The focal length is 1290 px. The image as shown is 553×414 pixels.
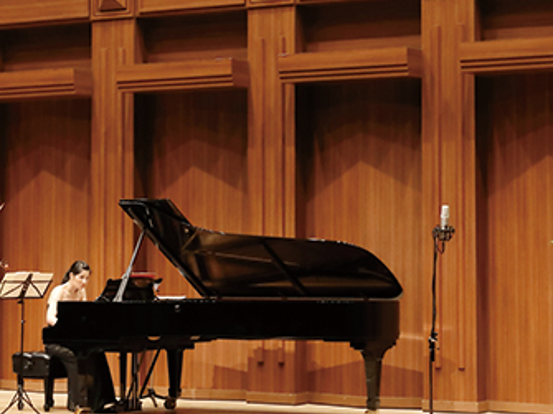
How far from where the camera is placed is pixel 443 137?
8674 mm

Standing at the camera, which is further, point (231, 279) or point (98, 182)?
point (98, 182)

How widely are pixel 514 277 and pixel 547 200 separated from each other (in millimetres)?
570

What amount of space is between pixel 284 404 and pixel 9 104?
3.36 meters

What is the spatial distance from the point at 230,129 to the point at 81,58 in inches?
56.0

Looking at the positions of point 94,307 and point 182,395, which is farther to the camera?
point 182,395

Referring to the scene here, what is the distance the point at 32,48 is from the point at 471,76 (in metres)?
3.68

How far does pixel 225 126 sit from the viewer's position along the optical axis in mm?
9586

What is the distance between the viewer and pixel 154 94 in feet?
32.2

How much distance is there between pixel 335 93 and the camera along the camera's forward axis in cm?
927

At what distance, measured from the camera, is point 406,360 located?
8935 mm

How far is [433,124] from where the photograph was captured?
28.5 feet

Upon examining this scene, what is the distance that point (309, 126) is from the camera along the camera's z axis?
9.34m

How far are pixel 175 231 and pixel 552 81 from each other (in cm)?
278

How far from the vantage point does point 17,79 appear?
390 inches

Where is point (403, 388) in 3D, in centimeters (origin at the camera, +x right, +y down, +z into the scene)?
(87, 124, 892)

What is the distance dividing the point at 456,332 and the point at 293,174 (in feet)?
5.20

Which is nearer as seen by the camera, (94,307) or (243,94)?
(94,307)

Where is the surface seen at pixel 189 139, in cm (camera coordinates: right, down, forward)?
(-66, -51, 970)

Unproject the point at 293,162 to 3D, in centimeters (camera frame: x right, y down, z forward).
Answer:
(12, -31, 909)

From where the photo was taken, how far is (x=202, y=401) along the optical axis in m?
9.33
